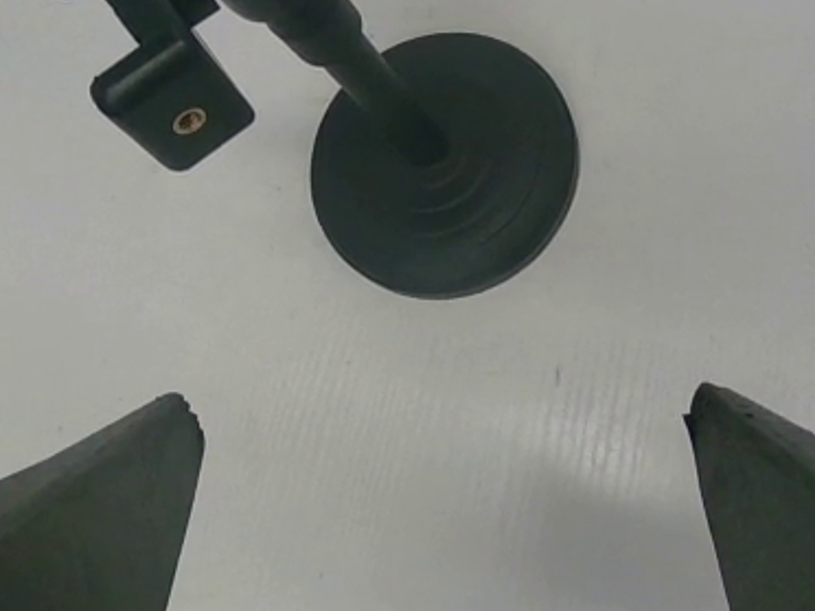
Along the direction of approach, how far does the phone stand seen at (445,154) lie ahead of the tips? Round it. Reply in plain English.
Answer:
18 cm or so.
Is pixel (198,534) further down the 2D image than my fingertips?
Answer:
Yes.
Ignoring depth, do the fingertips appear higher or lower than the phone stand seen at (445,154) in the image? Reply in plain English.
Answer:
In the image, the fingertips appear lower than the phone stand seen at (445,154).
